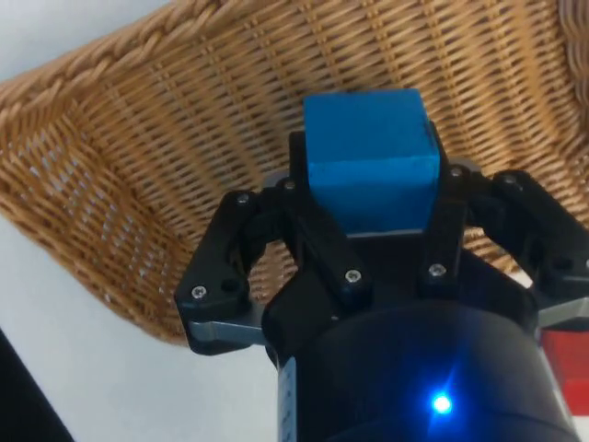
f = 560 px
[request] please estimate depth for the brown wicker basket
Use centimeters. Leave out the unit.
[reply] 30.8
